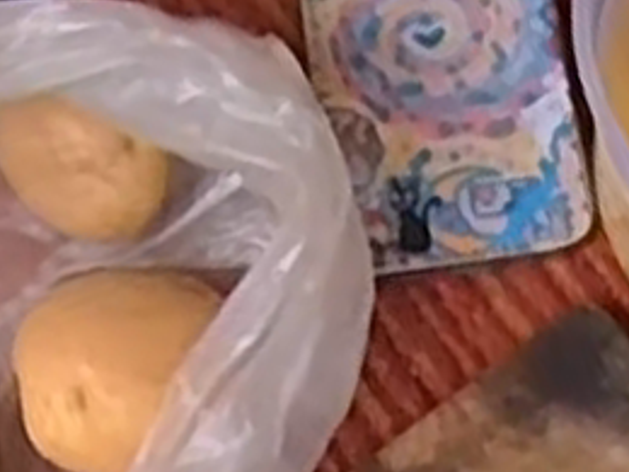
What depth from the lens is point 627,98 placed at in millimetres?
467

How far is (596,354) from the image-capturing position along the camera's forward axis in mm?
460

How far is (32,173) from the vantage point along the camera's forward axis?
0.478 meters

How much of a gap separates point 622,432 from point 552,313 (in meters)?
0.047

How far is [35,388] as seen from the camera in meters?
0.448

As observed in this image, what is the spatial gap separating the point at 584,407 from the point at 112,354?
0.421 feet

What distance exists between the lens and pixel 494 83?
19.66 inches

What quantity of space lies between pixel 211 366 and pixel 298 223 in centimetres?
4.5

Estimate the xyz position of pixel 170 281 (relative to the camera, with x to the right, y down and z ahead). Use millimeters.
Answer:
(-39, 12, 457)

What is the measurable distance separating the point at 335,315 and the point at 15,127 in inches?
4.39

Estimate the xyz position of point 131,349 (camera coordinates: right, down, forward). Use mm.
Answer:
(-48, 30, 445)

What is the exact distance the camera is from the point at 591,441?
1.481ft

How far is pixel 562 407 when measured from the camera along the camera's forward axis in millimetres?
456

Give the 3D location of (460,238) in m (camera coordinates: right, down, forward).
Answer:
(0.043, 0.001, 0.483)

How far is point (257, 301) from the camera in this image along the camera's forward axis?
1.371ft

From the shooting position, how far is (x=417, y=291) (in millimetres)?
490

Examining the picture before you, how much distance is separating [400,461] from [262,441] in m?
0.052
